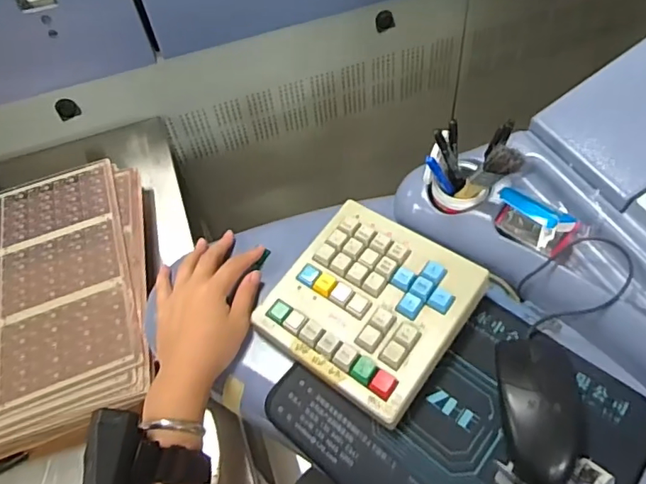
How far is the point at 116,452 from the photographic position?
1.309 ft

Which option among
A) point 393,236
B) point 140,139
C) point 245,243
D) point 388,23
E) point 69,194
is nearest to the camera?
point 393,236

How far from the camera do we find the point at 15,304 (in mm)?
627

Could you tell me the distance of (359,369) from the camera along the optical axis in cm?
44.7

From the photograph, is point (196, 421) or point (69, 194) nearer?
point (196, 421)

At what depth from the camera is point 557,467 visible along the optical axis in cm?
40.2

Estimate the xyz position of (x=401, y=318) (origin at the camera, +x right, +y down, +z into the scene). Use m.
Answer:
(0.067, 0.065, 0.463)

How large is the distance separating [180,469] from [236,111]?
668 mm

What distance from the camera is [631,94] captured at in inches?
19.15

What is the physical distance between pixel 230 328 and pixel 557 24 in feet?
3.06

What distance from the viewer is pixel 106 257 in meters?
0.65

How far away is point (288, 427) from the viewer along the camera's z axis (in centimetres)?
46.0

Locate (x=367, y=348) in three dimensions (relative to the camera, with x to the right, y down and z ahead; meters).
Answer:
(0.038, 0.089, 0.456)

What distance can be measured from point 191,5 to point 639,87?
22.33 inches

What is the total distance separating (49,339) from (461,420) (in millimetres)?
446

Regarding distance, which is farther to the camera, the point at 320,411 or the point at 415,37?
the point at 415,37

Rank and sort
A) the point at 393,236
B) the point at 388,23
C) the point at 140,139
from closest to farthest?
the point at 393,236 < the point at 388,23 < the point at 140,139

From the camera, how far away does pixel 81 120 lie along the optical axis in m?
0.83

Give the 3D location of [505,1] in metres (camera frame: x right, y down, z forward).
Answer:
(0.336, -0.445, 0.937)

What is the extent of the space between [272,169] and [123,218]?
1.330 ft

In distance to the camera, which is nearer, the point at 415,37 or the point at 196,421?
the point at 196,421

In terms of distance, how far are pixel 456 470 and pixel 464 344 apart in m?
0.10

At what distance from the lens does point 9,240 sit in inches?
27.21
